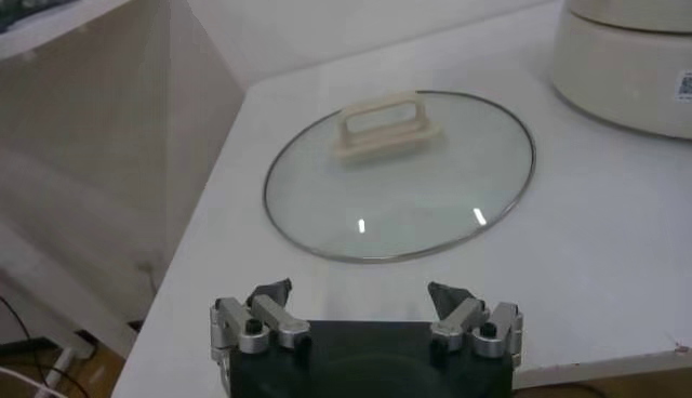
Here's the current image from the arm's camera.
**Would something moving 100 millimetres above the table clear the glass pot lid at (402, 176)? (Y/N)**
Y

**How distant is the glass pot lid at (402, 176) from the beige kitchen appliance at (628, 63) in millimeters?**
207 millimetres

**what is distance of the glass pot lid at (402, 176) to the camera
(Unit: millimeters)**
354 millimetres

